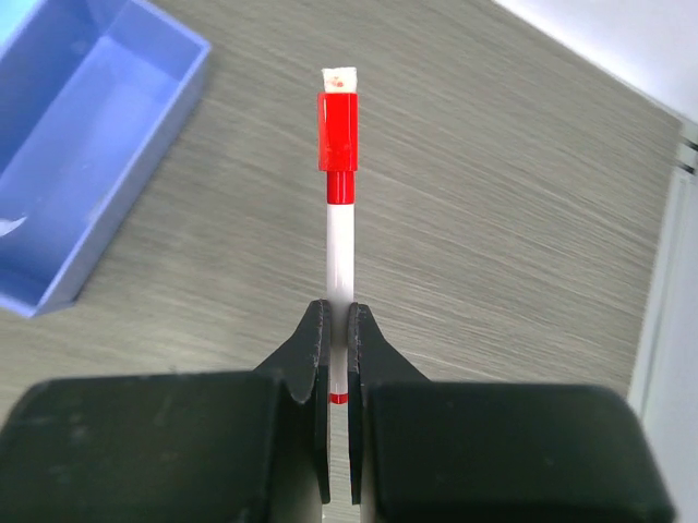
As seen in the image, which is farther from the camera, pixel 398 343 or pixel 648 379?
pixel 648 379

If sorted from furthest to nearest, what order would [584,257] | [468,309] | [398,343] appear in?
[584,257]
[468,309]
[398,343]

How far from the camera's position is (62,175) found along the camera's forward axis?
268 mm

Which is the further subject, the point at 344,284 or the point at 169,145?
the point at 169,145

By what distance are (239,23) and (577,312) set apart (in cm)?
38.0

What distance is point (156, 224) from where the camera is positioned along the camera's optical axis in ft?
0.936

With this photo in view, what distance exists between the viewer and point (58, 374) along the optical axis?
262 millimetres

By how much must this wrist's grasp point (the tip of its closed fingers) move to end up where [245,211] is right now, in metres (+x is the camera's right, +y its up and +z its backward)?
(-0.072, 0.053, -0.156)

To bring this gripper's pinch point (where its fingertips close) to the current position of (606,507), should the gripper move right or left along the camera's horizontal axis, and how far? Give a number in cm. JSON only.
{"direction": "right", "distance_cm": 2.0}

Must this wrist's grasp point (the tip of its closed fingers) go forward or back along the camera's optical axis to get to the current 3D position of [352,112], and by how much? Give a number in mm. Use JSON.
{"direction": "back", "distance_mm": 28}

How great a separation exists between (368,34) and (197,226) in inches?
8.11

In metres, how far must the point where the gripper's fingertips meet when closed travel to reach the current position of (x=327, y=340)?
0.039

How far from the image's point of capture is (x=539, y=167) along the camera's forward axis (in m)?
0.393

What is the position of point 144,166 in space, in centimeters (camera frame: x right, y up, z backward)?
(-12.0, 5.5, -24.7)

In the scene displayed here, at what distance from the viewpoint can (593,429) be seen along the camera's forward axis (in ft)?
0.104

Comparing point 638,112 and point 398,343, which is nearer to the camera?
point 398,343

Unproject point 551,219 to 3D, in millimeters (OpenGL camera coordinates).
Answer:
(186, 39, -395)

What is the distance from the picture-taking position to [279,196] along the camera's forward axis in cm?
31.3

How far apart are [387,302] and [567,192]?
21.3cm

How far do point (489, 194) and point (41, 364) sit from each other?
13.89 inches

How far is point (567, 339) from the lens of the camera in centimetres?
39.3

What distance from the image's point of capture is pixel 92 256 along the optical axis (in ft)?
0.815

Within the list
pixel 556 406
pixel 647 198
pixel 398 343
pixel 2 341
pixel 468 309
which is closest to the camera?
pixel 556 406

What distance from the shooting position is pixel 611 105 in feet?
1.405

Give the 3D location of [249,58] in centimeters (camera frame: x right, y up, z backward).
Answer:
(-7.5, 14.9, -31.2)

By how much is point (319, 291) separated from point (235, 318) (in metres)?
0.063

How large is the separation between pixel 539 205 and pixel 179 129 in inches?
12.18
